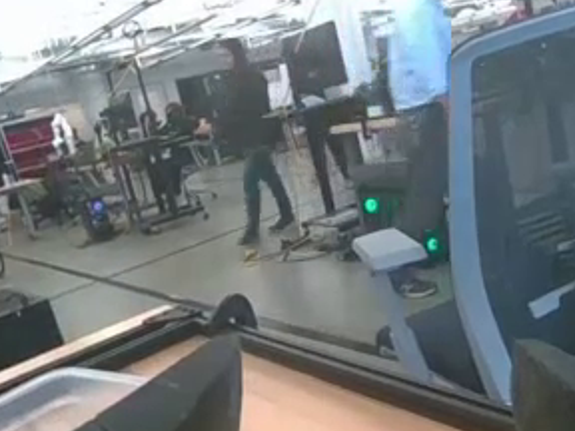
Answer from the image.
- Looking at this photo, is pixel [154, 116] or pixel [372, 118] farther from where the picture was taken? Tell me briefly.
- Probably pixel [154, 116].
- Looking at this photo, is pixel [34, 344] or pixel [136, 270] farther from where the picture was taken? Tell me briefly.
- Probably pixel [136, 270].
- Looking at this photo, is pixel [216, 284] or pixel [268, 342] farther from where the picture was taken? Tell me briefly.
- Probably pixel [216, 284].
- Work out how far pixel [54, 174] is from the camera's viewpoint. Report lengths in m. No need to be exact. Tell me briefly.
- That's 4.9 m.
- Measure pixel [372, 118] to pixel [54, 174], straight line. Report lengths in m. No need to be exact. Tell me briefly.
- Just about 2.6 m.
